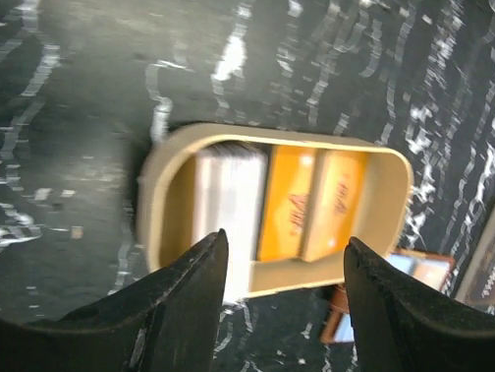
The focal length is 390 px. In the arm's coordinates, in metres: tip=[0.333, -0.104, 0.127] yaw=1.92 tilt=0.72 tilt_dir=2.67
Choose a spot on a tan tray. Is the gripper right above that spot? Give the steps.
Tan tray: at (165, 190)
Spot straight below the gripper: (227, 193)
Error right in the image ~ -0.026 m
Error up in the image ~ 0.003 m
Image right, in the arm's axes = (cos(yaw), sin(yaw)) = (cos(1.92), sin(1.92)) = (-0.342, 0.940)
Image up, in the arm's axes = (-sin(yaw), cos(yaw)) = (-0.940, -0.342)
Move = error right * image right + error up * image up = -0.026 * (-0.342, 0.940) + 0.003 * (-0.940, -0.342) = (0.006, -0.025) m
New position = tip + move = (0.333, -0.104) + (0.006, -0.025) = (0.339, -0.129) m
Distance to move = sqrt(0.006**2 + (-0.025)**2) = 0.026 m
Lined up (within 0.02 m)? 0.026 >= 0.02, so no
